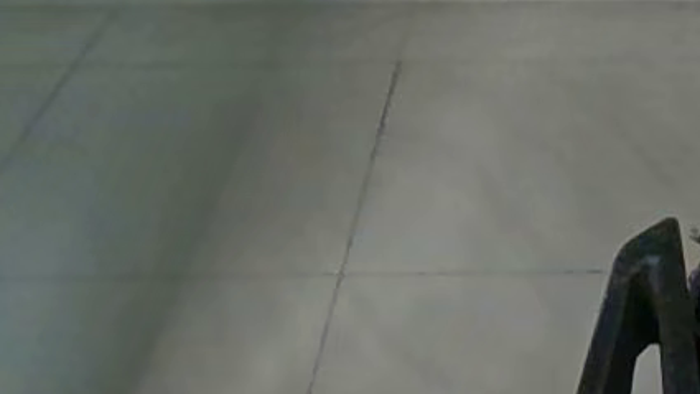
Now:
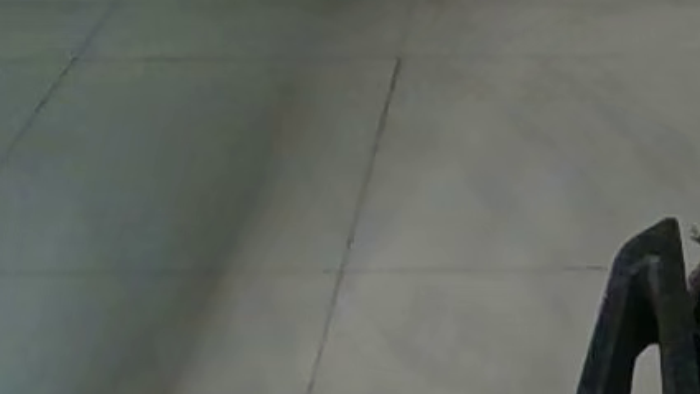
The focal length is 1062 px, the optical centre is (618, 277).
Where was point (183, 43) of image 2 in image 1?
[183, 49]
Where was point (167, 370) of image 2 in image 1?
[166, 374]
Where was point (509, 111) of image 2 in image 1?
[508, 115]
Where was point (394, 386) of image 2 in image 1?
[393, 389]
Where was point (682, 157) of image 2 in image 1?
[680, 160]
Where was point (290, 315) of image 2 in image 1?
[290, 319]
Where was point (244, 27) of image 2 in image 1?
[243, 32]
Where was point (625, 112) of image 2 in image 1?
[623, 116]
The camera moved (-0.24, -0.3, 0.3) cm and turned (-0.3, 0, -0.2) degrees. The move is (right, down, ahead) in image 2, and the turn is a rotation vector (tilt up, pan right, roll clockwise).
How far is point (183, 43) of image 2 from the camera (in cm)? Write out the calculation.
In image 1: (183, 49)
Lens distortion: small
Corrected for the turn = (183, 49) rotated by (0.3, 0, 0.2) degrees = (183, 42)
Shift in y = 42 - 43 = -1 px, too small to triangulate
Estimated depth: about 180.7 cm
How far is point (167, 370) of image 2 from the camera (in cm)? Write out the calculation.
In image 1: (166, 374)
Lens distortion: small
Corrected for the turn = (166, 374) rotated by (0.3, 0, 0.2) degrees = (166, 367)
Shift in y = 367 - 370 = -3 px, too small to triangulate
Estimated depth: about 131.9 cm
